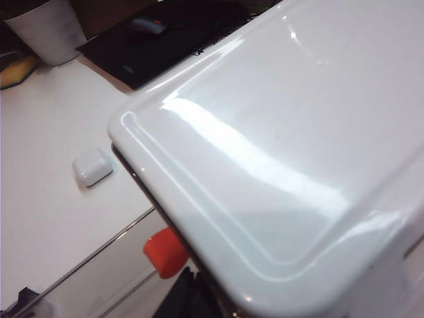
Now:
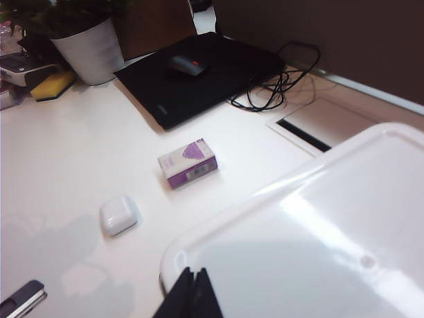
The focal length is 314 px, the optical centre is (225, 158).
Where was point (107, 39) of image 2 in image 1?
[64, 15]
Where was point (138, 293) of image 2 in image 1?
[120, 229]
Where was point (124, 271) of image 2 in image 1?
[104, 215]
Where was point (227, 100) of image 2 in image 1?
[194, 52]
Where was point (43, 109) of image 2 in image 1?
[10, 95]
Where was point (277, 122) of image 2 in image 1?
hidden
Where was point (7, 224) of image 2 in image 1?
out of view
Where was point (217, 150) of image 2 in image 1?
hidden
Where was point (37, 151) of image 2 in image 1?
[5, 132]
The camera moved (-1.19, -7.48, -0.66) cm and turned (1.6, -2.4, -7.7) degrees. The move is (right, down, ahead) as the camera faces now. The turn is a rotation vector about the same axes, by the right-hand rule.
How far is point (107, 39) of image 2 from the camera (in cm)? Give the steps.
Same point in image 1: (64, 15)
Lens distortion: small
Without the rotation = (64, 15) rotated by (-1.6, 2.4, 7.7) degrees = (101, 9)
Shift in y = 9 − 39 = -30 px
Pixels from centre = 9 − 158 = -149 px
Depth = (focal length × move down − pixels from centre × move ahead) / shift = (314 × (-7.48) − (-149) × (-0.66)) / (-30) = (-2348.72 − 98.34) / (-30) = -2447.06 / (-30) = 81.6 cm
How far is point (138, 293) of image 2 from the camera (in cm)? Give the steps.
Same point in image 1: (120, 229)
Lens distortion: small
Without the rotation = (120, 229) rotated by (-1.6, 2.4, 7.7) degrees = (125, 223)
Shift in y = 223 − 293 = -70 px
Pixels from centre = 223 − 158 = 65 px
Depth = (focal length × move down − pixels from centre × move ahead) / shift = (314 × (-7.48) − 65 × (-0.66)) / (-70) = (-2348.72 − (-42.9)) / (-70) = -2305.82 / (-70) = 32.9 cm
